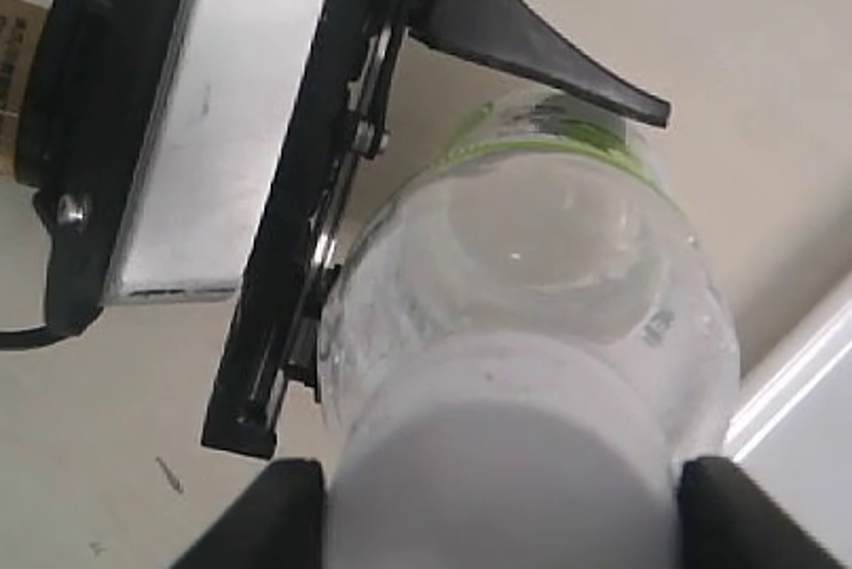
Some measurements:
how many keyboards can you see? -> there aren't any keyboards in view.
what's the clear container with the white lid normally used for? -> holding liquids or other contents
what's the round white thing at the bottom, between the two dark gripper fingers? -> a lid or cap
Is the bottle cap near (499, 565) less than 0.39 in away from the gripper tips or not? -> no
